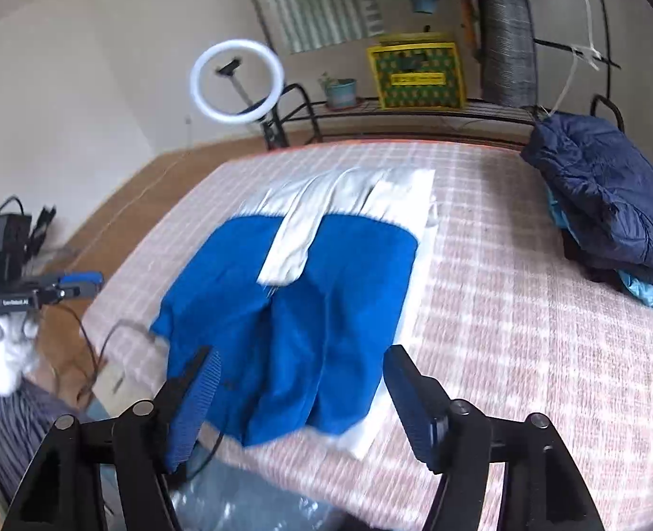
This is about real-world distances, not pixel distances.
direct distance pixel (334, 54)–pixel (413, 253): 135 cm.
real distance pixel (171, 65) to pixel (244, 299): 222 cm.
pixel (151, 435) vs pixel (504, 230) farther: Pixel (504, 230).
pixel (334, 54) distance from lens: 117 cm.
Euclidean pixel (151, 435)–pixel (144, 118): 295 cm.
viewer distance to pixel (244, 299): 32 cm.
